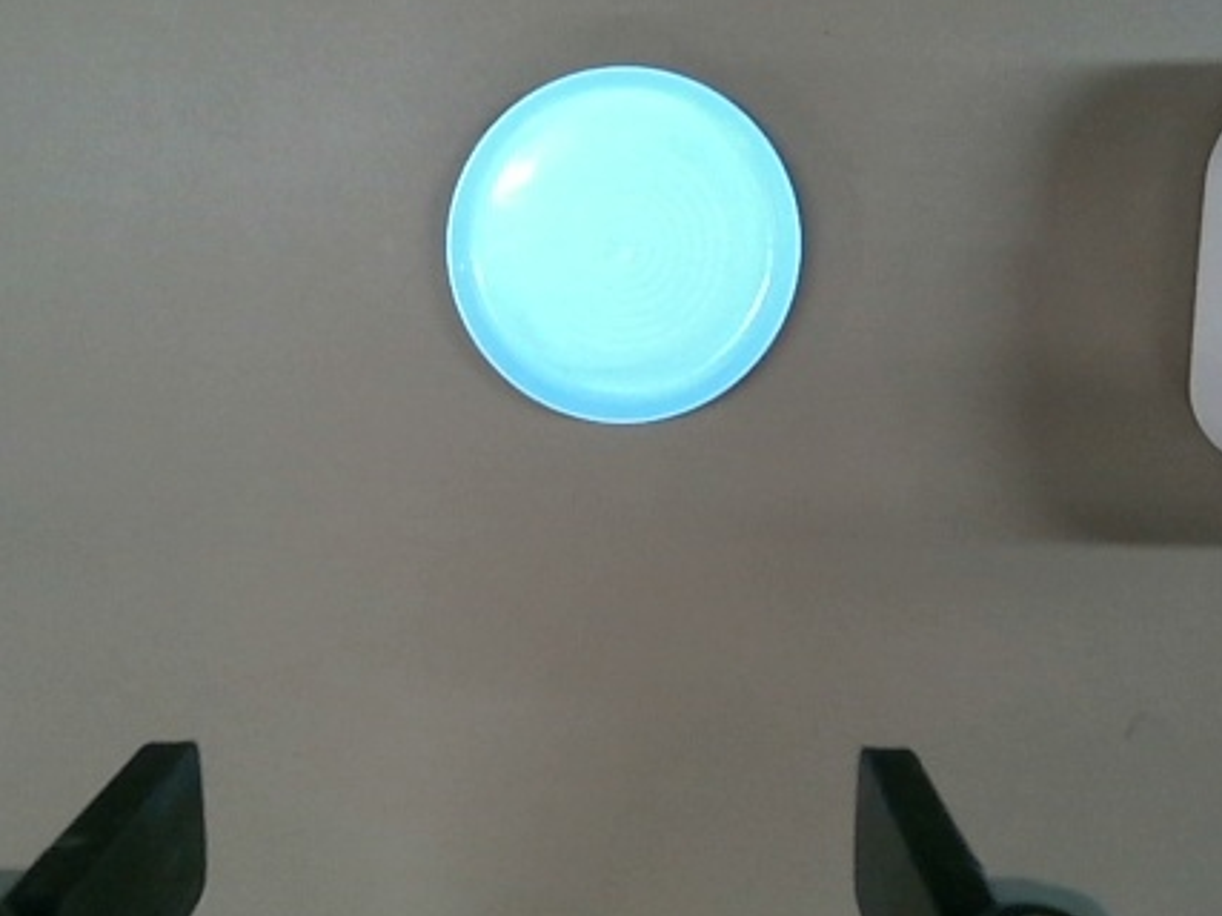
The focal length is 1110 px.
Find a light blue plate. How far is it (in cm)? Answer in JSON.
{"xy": [625, 213], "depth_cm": 59.2}
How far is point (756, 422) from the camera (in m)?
0.612
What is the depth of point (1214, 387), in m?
0.556
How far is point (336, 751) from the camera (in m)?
0.650
